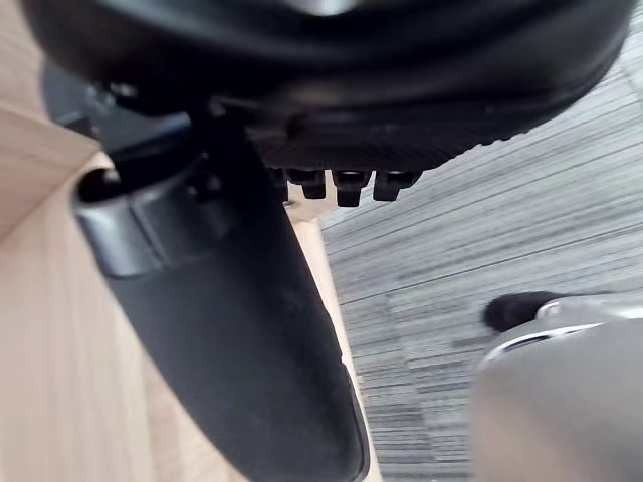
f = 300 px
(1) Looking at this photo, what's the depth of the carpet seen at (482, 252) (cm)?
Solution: 56.0 cm.
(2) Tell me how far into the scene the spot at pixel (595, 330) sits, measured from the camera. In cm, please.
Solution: 16.4 cm.
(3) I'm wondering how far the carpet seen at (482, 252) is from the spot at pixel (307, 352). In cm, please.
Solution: 57.2 cm.
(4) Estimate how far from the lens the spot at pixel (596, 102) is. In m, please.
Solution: 0.497 m.
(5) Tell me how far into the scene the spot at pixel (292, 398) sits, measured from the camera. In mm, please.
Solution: 66 mm.
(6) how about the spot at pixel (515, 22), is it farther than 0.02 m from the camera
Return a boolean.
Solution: True
